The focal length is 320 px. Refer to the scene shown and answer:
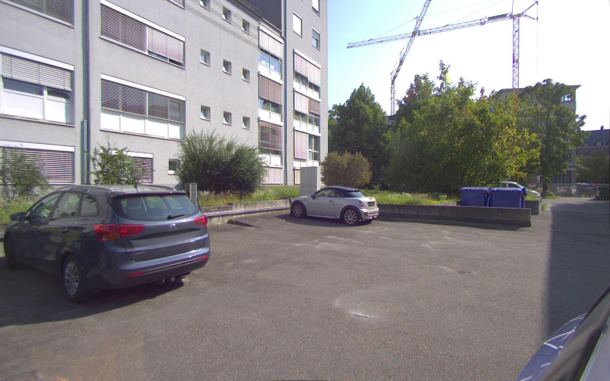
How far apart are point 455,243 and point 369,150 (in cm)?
3011

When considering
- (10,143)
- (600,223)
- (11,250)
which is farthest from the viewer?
(600,223)

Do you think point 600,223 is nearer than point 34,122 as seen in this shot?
No

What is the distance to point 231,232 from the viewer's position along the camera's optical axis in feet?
31.4

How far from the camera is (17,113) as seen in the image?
1109 centimetres

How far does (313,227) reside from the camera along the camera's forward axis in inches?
418

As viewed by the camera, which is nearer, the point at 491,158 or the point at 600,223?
the point at 600,223

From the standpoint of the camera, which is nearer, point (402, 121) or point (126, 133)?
point (126, 133)

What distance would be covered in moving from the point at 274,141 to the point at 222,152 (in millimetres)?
10611

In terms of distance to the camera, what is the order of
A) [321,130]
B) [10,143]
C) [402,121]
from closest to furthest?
[10,143] < [402,121] < [321,130]

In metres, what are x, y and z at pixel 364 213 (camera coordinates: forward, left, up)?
(11.37, -2.31, -0.94)

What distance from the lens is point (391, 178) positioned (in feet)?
72.1

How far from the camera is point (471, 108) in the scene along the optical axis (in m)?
20.0

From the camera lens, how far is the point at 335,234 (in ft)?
30.7

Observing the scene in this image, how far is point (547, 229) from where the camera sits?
958 centimetres

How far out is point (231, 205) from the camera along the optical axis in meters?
12.1

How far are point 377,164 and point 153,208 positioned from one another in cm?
3577

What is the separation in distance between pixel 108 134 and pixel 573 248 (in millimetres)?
16088

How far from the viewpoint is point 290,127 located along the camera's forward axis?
24946 millimetres

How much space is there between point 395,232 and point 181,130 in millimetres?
12400

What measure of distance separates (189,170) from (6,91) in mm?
6454

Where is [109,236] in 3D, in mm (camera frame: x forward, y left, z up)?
(3853, 2338, -582)

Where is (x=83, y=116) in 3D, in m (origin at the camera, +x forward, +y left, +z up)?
(12.68, 8.73, 2.71)
